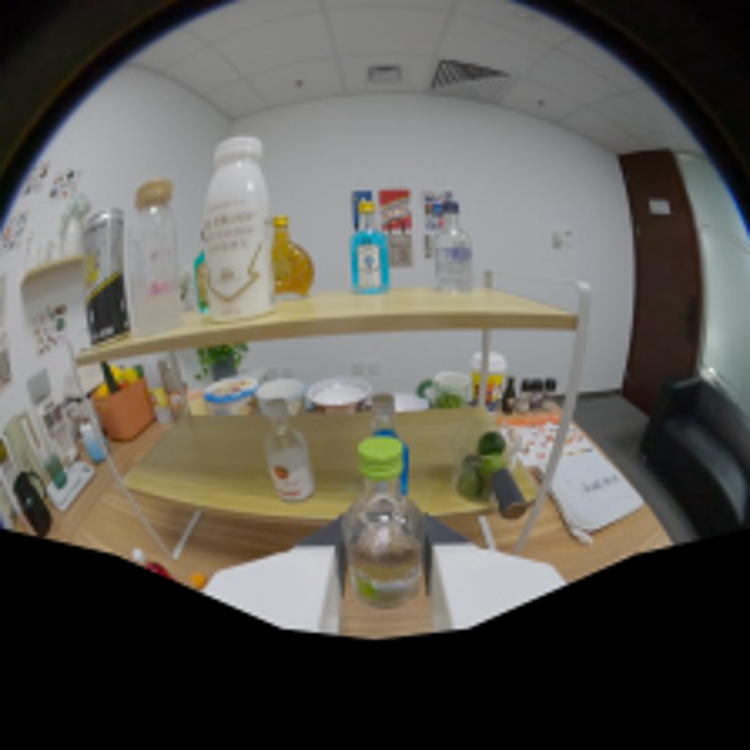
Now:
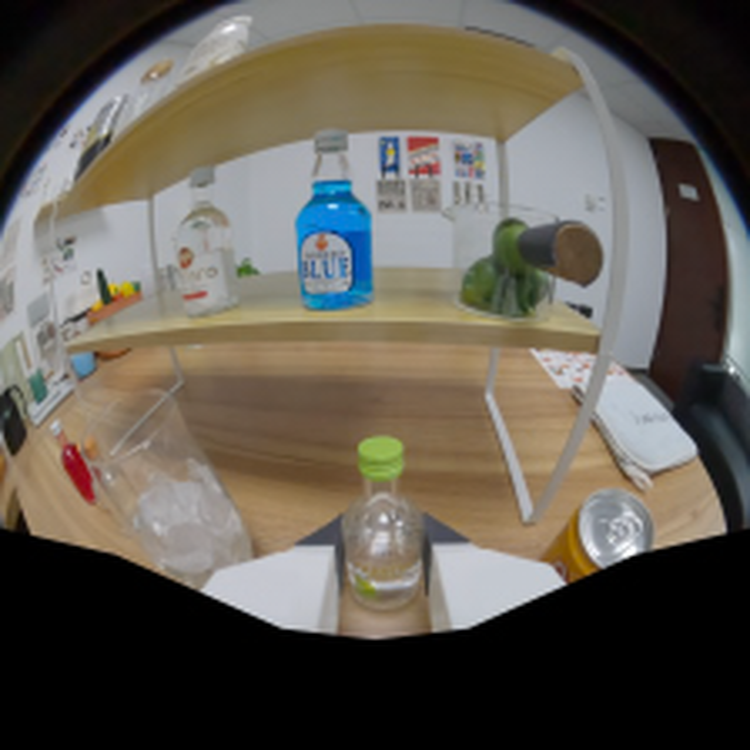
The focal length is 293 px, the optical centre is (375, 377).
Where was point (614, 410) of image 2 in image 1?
[567, 484]
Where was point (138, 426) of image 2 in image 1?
hidden
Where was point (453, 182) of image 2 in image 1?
[424, 235]
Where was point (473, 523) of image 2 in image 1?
hidden
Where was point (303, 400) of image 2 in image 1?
hidden
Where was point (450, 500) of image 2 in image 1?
hidden
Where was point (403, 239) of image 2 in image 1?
hidden
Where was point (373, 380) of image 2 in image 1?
hidden
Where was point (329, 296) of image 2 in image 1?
hidden
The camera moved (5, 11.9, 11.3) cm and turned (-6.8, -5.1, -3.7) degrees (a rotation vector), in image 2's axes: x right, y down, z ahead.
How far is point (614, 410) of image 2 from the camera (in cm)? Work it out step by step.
Same point in image 1: (567, 484)
Lens distortion: too large to triangulate
Depth by eye: about 27.9 cm
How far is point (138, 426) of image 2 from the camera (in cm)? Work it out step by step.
Same point in image 1: hidden, so can't triangulate
Depth by eye: about 12.2 cm
